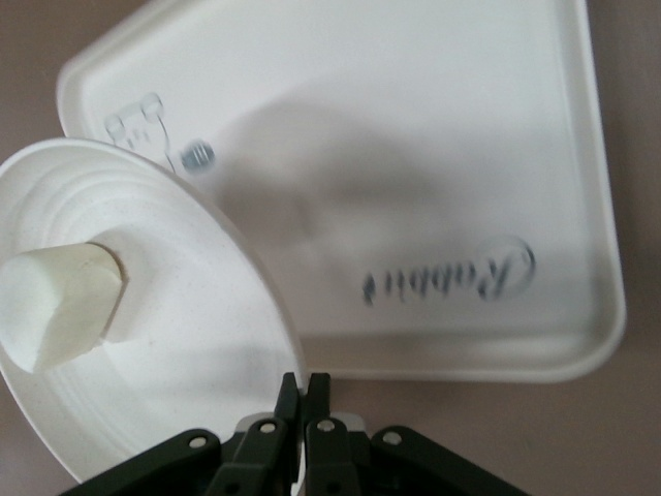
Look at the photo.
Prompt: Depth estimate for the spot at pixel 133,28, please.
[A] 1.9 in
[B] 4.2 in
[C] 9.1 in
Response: C

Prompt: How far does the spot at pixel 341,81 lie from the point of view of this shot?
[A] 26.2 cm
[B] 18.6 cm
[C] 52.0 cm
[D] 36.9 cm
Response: B

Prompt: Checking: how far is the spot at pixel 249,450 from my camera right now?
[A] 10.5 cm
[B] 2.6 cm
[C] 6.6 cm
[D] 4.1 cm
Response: A

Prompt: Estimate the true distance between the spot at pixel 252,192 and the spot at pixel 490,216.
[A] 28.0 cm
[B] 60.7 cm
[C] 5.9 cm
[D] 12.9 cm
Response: D

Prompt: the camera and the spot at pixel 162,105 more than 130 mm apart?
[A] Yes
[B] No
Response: A

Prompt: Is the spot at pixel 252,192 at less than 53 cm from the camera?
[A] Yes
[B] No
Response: A

